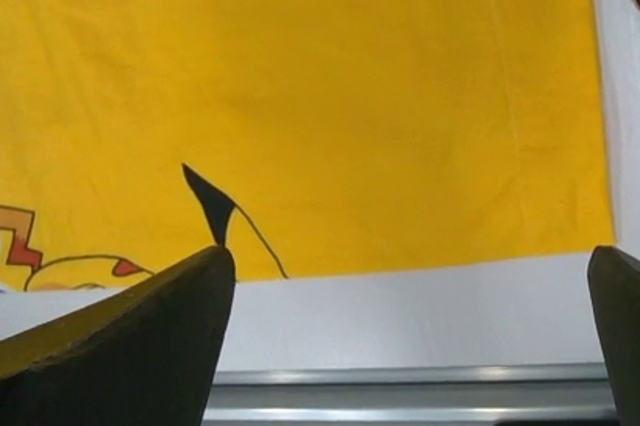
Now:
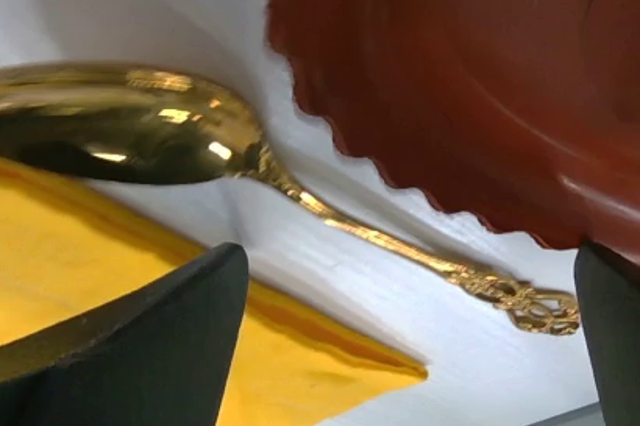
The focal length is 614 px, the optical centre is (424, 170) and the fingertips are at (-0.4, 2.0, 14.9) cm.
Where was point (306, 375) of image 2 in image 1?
[569, 187]
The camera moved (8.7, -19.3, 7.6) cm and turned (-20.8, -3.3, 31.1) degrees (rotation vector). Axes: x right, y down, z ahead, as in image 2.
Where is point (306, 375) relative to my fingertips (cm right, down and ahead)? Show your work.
Same point in image 1: (569, 187)
Lens distortion: small
Corrected for the turn = (569, 187) rotated by (20.8, 3.3, -31.1) degrees = (542, -132)
Shift in y = -132 − 375 = -507 px
Pixels from centre = -132 − 170 = -302 px
Depth = (focal length × move down − pixels from centre × move ahead) ÷ shift = (614 × (-19.3) − (-302) × 7.6) ÷ (-507) = (-11850.2 − (-2295.2)) ÷ (-507) = -9555 ÷ (-507) = 18.8 cm
Right of the camera = (x − centre x) × depth ÷ focal length = (306 − 424) × 18.8 ÷ 614 = -3.6 cm
Down from the camera = (y − centre y) × depth ÷ focal length = (375 − 170) × 18.8 ÷ 614 = 6.3 cm
From the fingertips = (right, down, depth) − fingertips = (-3.6, 6.3, 18.8) − (-0.4, 2.0, 14.9) = (-3.2, 4.3, 3.9) cm
Between the fingers? no
